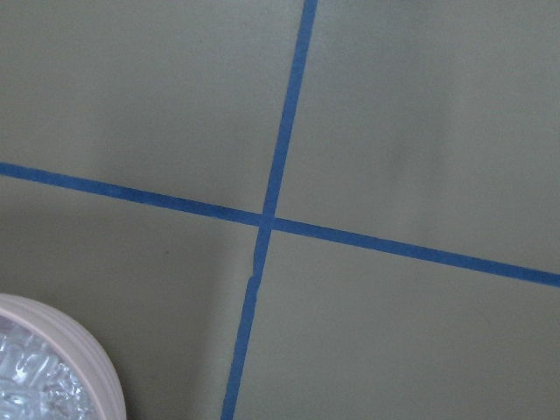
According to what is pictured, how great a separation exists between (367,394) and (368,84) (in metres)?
0.24

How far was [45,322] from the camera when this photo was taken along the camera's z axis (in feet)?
0.77

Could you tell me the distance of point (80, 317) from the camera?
319 mm

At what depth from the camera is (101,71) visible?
1.027 ft

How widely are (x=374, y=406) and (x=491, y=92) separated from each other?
265mm

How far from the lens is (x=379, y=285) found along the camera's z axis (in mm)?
320

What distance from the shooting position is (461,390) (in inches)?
12.72

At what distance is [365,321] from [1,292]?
28.9 cm

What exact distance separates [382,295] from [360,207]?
0.07m

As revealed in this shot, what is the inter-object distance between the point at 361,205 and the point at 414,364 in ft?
0.44

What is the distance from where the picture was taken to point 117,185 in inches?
12.44

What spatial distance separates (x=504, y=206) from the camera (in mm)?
318

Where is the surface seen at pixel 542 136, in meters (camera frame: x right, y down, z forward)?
(0.204, -0.057, 0.316)

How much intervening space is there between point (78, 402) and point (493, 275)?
12.51 inches

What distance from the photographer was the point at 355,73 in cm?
31.4

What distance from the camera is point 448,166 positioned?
31.7 cm

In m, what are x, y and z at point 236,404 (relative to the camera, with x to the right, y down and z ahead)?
(-0.035, 0.157, 0.323)

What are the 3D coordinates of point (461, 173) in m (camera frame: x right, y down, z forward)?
(0.141, -0.027, 0.317)
